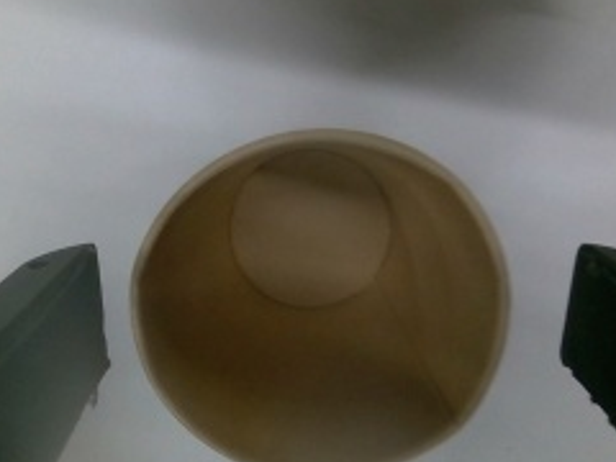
### What's the distance to the paper cup at (322, 301) from the camera position? (in cm) A rough figure will do.
I'd estimate 19 cm.

### Kindly provide the distance between the spot at pixel (391, 304) and the paper cup at (322, 301). (in cm) A rough figure will do.
Looks like 3 cm.

### Can you tell if the spot at pixel (391, 304) is more than 30 cm away from the camera?
Nope

### From where the camera stands, is the spot at pixel (599, 239) or the spot at pixel (193, 242) closer?
The spot at pixel (193, 242) is closest.

### the depth at the spot at pixel (404, 47)? (in cm) A rough figure will do.
Somewhere near 17 cm.

